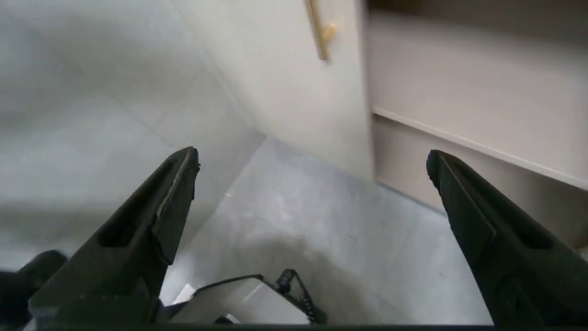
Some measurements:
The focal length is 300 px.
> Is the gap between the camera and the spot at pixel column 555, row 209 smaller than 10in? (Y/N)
N
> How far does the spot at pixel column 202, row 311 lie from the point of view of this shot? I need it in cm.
Roughly 62.6cm from the viewpoint.
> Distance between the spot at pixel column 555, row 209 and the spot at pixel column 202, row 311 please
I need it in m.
Straight line: 0.769m.
